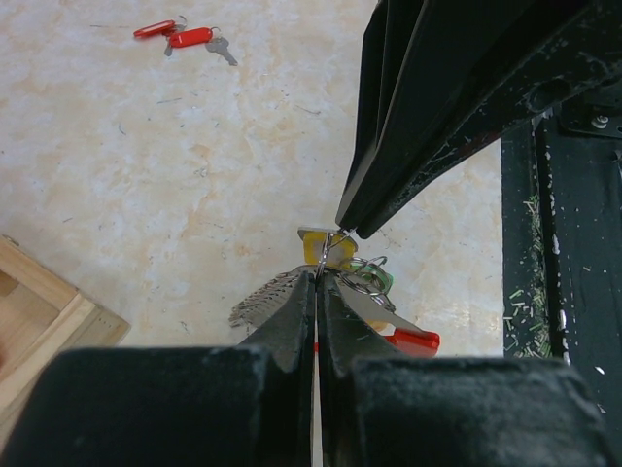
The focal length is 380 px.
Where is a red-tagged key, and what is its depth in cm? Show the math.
Pixel: (201, 34)
Edge pixels: (169, 42), (212, 33)
Size in the image = √((212 − 169)² + (42 − 33)²) = 44 px
True size ≈ 4.9 cm
Distance from the camera = focal length × true size ÷ size in the image = 380 × 4.9 ÷ 44 = 42.3 cm
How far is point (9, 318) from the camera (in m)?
0.27
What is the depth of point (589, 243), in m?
0.31
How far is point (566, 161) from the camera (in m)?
0.35
